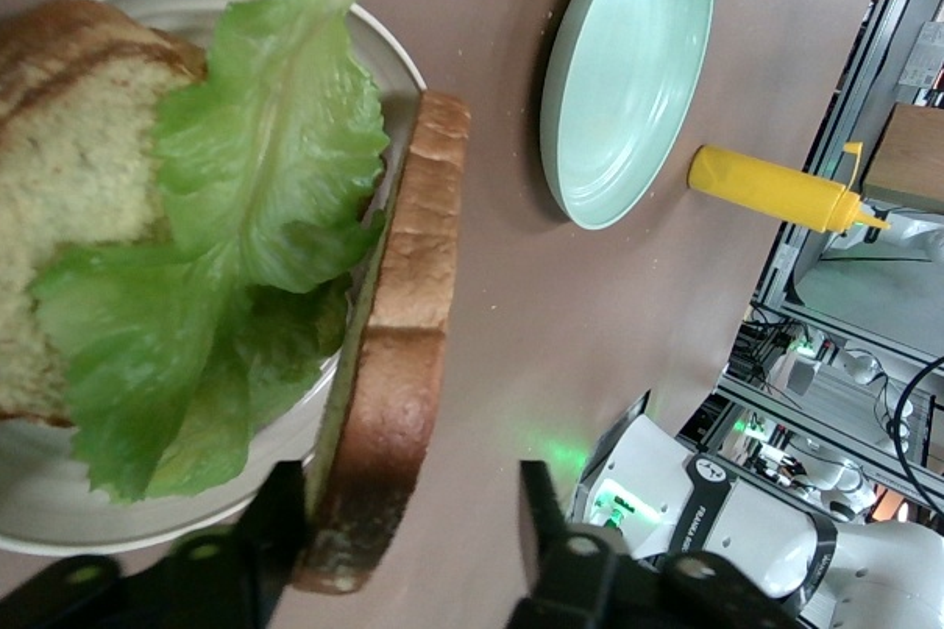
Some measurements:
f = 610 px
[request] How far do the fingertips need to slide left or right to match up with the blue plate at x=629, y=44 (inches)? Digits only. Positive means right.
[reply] 5.0
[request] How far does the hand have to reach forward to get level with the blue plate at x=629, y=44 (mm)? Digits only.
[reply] 248
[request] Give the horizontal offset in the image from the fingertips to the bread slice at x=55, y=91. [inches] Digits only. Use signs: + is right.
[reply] -2.8
